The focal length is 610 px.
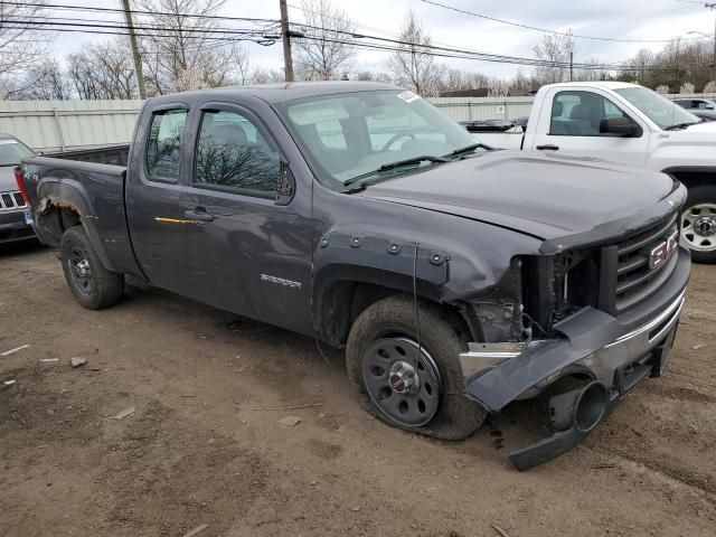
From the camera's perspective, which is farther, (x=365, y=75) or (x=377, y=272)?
(x=365, y=75)

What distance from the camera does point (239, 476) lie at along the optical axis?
3.15 metres

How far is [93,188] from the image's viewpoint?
523 cm

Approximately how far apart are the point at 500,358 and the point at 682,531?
3.31ft

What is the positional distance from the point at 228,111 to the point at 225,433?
81.6 inches

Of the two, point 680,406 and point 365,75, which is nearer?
point 680,406

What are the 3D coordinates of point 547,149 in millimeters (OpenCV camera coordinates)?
(2144, -1347, 6930)

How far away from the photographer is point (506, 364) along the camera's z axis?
2.75 meters

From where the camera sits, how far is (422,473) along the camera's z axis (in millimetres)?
3047

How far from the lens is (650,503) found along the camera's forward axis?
8.92 feet

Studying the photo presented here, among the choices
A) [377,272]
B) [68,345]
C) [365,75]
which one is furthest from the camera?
[365,75]

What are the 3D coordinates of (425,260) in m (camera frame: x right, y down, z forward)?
(0.32, -0.04, 2.91)

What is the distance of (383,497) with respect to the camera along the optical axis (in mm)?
2898

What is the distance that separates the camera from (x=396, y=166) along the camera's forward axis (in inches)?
151

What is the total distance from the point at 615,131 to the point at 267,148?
420 cm

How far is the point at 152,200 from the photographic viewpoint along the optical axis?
456 cm

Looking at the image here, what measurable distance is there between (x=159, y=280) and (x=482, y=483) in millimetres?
3094

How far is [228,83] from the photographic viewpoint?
35688mm

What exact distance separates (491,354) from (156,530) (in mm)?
1724

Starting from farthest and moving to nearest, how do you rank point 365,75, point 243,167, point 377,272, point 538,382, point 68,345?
1. point 365,75
2. point 68,345
3. point 243,167
4. point 377,272
5. point 538,382

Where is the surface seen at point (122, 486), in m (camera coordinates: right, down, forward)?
(-1.21, 1.12, 3.14)

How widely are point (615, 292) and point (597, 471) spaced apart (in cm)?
88

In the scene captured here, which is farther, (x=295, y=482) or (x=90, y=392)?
(x=90, y=392)
